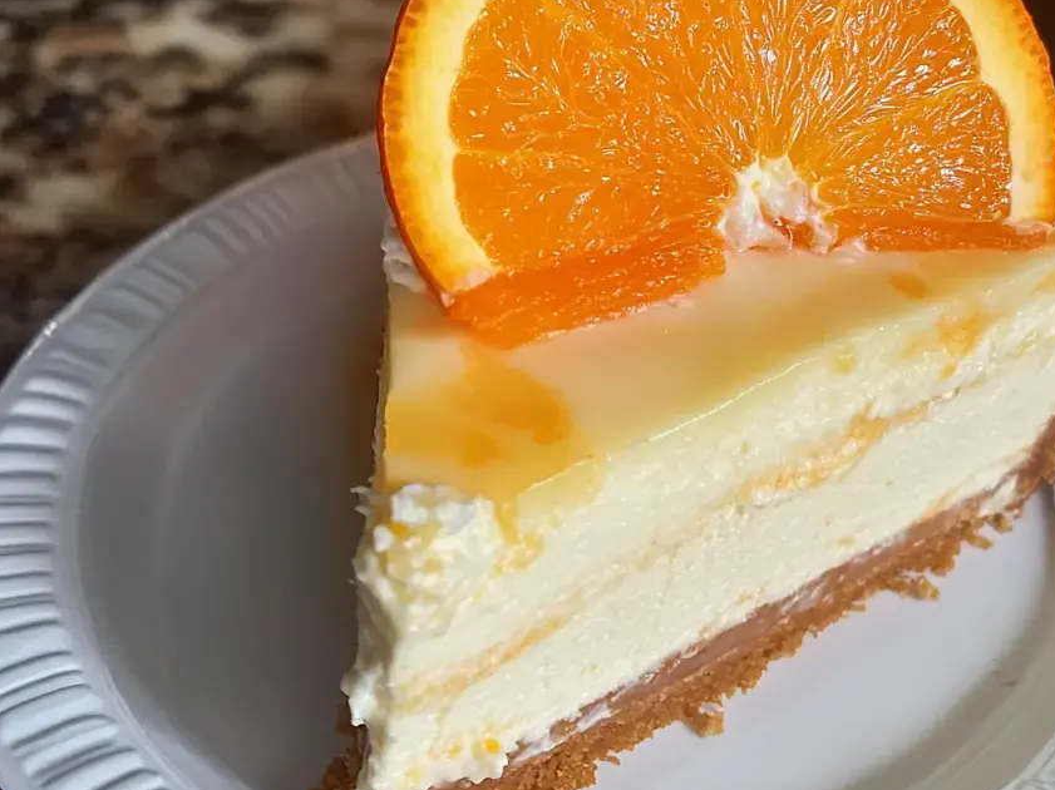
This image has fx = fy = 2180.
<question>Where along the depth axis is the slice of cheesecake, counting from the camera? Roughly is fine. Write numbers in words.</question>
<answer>Twenty-three centimetres.</answer>
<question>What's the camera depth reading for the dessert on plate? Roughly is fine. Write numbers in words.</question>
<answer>Twenty-three centimetres.</answer>
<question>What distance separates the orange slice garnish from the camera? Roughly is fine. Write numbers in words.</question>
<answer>Twenty-three centimetres.</answer>
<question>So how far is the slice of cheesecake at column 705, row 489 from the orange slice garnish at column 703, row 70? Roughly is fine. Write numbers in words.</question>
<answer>Four centimetres.</answer>
